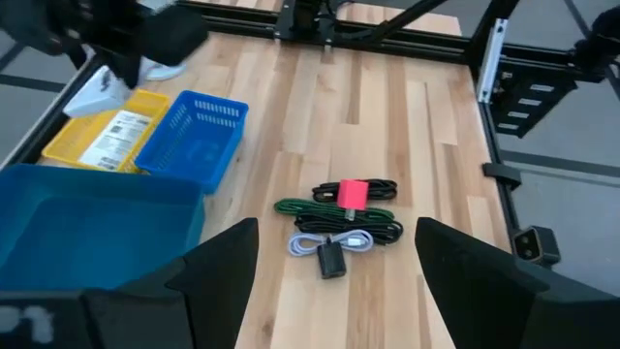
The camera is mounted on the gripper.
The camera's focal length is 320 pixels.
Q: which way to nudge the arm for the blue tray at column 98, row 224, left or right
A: Left
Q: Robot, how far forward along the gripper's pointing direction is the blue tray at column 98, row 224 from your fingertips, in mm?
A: About 281 mm
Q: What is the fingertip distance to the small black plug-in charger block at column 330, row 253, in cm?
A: About 29.9 cm
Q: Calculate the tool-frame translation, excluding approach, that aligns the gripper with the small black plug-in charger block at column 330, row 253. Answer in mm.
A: 13 mm to the right, then 171 mm down
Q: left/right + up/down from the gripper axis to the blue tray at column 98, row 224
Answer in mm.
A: 304 mm to the left, then 150 mm down
